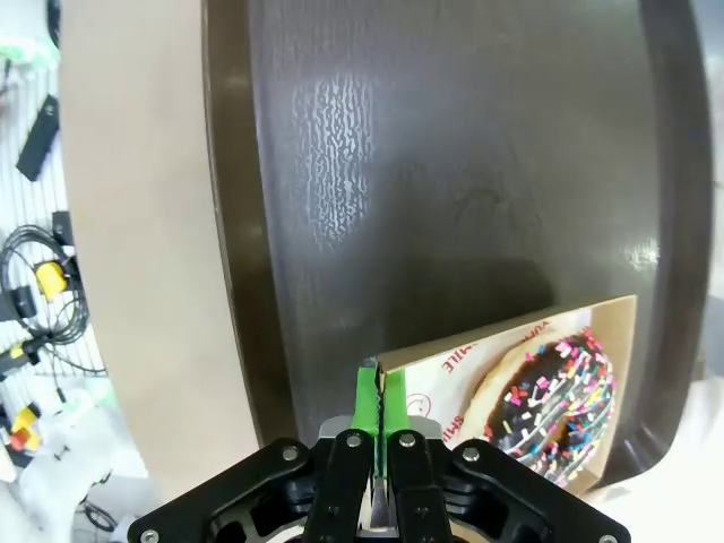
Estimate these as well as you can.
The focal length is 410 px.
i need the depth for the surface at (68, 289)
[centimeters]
59.0

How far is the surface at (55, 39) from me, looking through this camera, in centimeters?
46.2

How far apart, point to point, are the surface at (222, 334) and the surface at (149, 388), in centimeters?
14.8

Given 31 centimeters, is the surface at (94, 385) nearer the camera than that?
nope

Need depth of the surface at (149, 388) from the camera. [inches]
19.5

